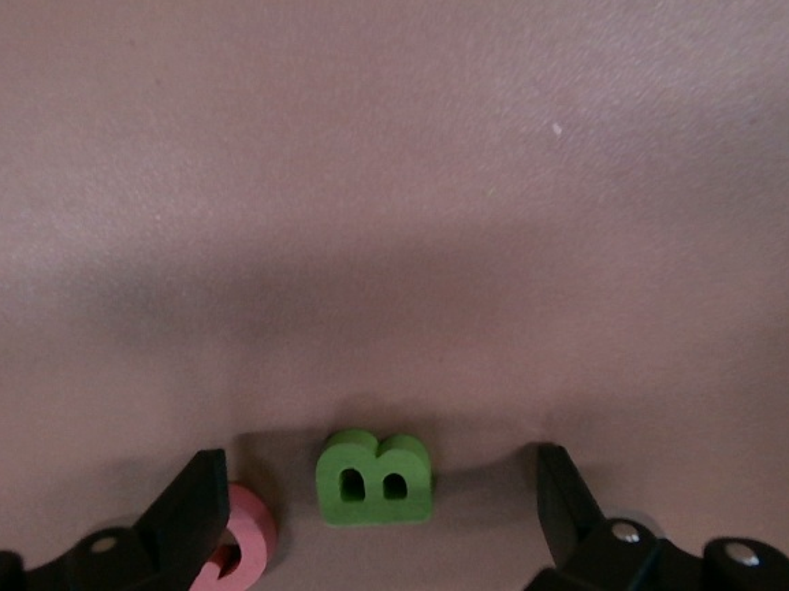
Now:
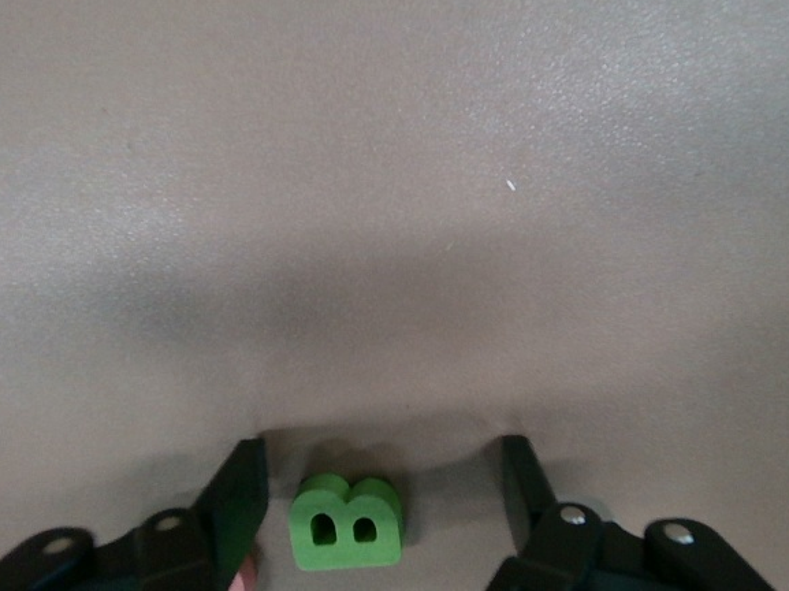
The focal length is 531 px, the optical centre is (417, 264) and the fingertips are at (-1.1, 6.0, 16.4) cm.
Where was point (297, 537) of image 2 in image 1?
[324, 493]
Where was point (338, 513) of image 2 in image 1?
[367, 468]
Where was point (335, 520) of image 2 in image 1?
[364, 475]
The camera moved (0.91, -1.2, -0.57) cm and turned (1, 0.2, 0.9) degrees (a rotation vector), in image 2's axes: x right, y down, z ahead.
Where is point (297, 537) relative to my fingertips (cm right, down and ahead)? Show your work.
In image 1: (324, 493)
Lens distortion: small
With the camera's turn undone = (324, 493) rotated by (-1, -0.2, -0.9) degrees = (325, 506)
Parallax in y = 506 - 537 = -31 px
Pixels from centre = 506 - 264 = 242 px
Depth = (focal length · move down - pixels from centre · move ahead) / parallax = (531 · (-1.2) - 242 · (-0.57)) / (-31) = (-637.2 - (-137.94)) / (-31) = -499.26 / (-31) = 16.1 cm
Right of the camera = (x - centre x) · depth / focal length = (297 - 417) · 16.1 / 531 = -3.6 cm
Down from the camera = (y - centre y) · depth / focal length = (537 - 264) · 16.1 / 531 = 8.3 cm
Offset = (right, down, depth) - fingertips = (-3.6, 8.3, 16.1) - (-1.1, 6.0, 16.4) = (-2.5, 2.3, -0.3) cm
Is that point where the fingertips would close? no
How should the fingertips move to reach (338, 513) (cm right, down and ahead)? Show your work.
In image 1: (367, 468)
Lens distortion: small
With the camera's turn undone = (367, 468) rotated by (-1, -0.2, -0.9) degrees = (368, 480)
Parallax in y = 480 - 513 = -33 px
Pixels from centre = 480 - 264 = 216 px
Depth = (focal length · move down - pixels from centre · move ahead) / parallax = (531 · (-1.2) - 216 · (-0.57)) / (-33) = (-637.2 - (-123.12)) / (-33) = -514.08 / (-33) = 15.6 cm
Right of the camera = (x - centre x) · depth / focal length = (338 - 417) · 15.6 / 531 = -2.3 cm
Down from the camera = (y - centre y) · depth / focal length = (513 - 264) · 15.6 / 531 = 7.3 cm
Offset = (right, down, depth) - fingertips = (-2.3, 7.3, 15.6) - (-1.1, 6.0, 16.4) = (-1.2, 1.3, -0.8) cm
Is that point where the fingertips would close? maybe
